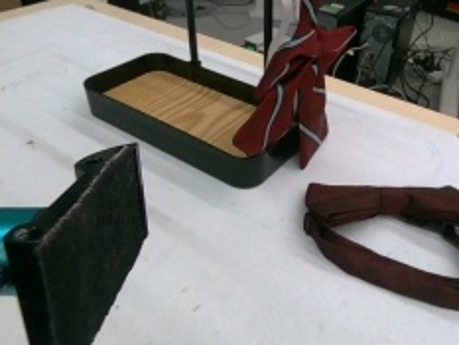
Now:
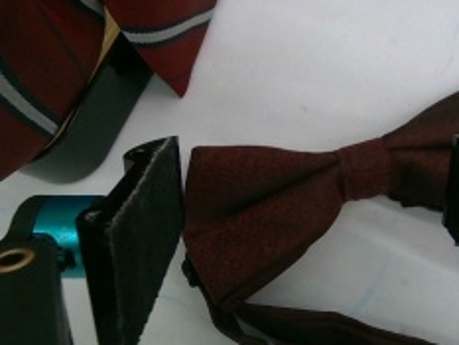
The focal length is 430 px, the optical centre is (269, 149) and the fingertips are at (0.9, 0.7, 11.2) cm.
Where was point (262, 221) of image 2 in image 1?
[344, 203]
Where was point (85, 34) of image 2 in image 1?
[291, 116]
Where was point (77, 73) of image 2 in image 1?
[280, 131]
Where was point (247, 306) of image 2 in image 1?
[330, 230]
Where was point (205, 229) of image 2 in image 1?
[318, 202]
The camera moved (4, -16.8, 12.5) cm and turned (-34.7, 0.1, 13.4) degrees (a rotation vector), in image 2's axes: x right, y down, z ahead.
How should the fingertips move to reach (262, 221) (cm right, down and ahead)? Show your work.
In image 1: (344, 203)
Lens distortion: small
With the camera's turn undone = (344, 203) rotated by (34.7, -0.1, -13.4) degrees = (331, -96)
Parallax in y = -96 - 221 = -317 px
Pixels from centre = -96 - 149 = -245 px
Depth = (focal length * move down - pixels from centre * move ahead) / parallax = (430 * (-16.8) - (-245) * 12.5) / (-317) = (-7224 - (-3062.5)) / (-317) = -4161.5 / (-317) = 13.1 cm
Right of the camera = (x - centre x) * depth / focal length = (262 - 269) * 13.1 / 430 = -0.2 cm
Down from the camera = (y - centre y) * depth / focal length = (221 - 149) * 13.1 / 430 = 2.2 cm
Offset = (right, down, depth) - fingertips = (-0.2, 2.2, 13.1) - (0.9, 0.7, 11.2) = (-1.1, 1.5, 1.9) cm
Between the fingers? no
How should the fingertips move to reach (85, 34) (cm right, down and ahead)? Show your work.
In image 1: (291, 116)
Lens distortion: small
With the camera's turn undone = (291, 116) rotated by (34.7, -0.1, -13.4) degrees = (249, -203)
Parallax in y = -203 - 34 = -237 px
Pixels from centre = -203 - 149 = -352 px
Depth = (focal length * move down - pixels from centre * move ahead) / parallax = (430 * (-16.8) - (-352) * 12.5) / (-237) = (-7224 - (-4400)) / (-237) = -2824 / (-237) = 11.9 cm
Right of the camera = (x - centre x) * depth / focal length = (85 - 269) * 11.9 / 430 = -5.1 cm
Down from the camera = (y - centre y) * depth / focal length = (34 - 149) * 11.9 / 430 = -3.2 cm
Offset = (right, down, depth) - fingertips = (-5.1, -3.2, 11.9) - (0.9, 0.7, 11.2) = (-6.0, -3.9, 0.7) cm
Between the fingers? no
